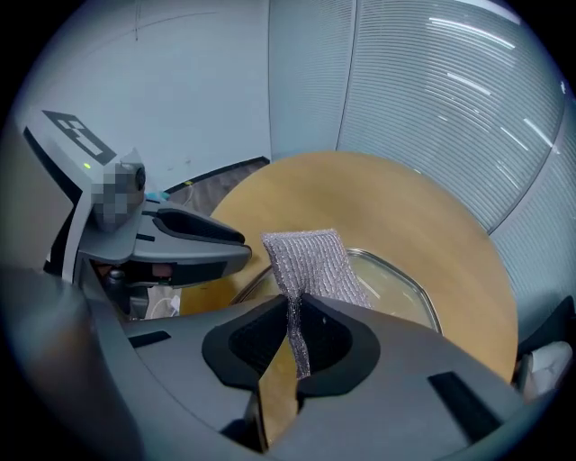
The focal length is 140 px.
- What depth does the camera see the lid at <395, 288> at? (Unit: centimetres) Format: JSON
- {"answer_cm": 16.7}
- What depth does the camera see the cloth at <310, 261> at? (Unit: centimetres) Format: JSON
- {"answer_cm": 12.1}
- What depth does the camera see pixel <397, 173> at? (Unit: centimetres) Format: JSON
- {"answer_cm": 43.3}
